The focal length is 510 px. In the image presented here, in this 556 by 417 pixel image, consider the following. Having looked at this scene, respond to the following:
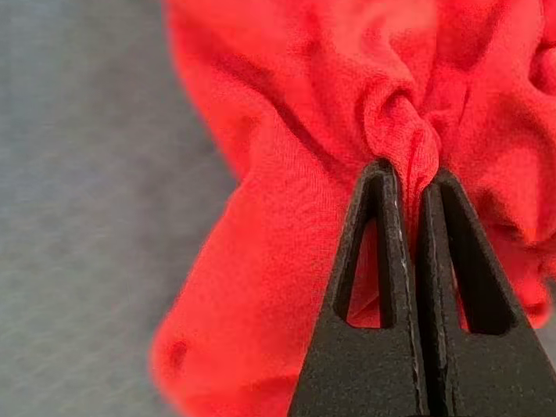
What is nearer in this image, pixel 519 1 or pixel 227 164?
pixel 519 1

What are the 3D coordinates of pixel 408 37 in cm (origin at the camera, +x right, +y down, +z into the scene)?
(3.3, -4.3, 12.4)

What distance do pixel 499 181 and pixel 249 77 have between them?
6.9cm

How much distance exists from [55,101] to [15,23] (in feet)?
0.083

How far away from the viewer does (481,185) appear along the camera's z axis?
0.120 m

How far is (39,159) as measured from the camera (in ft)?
0.533

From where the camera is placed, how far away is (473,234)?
0.096 meters

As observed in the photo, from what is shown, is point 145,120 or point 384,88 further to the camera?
point 145,120

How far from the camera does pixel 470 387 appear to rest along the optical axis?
7.3cm

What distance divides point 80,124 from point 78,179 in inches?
0.65

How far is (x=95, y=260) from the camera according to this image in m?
0.163

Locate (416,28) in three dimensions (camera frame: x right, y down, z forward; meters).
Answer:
(0.035, -0.046, 0.125)

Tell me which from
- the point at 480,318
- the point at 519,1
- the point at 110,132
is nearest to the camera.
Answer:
the point at 480,318

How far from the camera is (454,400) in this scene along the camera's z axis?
0.236 feet

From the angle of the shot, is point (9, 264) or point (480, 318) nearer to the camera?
point (480, 318)

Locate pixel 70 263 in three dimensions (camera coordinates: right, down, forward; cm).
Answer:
(-6.0, 1.6, 16.3)

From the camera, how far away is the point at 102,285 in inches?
6.45

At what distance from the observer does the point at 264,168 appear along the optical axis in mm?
131

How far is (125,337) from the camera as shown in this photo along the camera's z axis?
165 millimetres

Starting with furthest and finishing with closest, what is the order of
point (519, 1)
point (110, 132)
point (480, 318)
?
point (110, 132)
point (519, 1)
point (480, 318)

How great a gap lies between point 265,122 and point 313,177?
1.9cm

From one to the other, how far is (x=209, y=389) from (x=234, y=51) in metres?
0.089
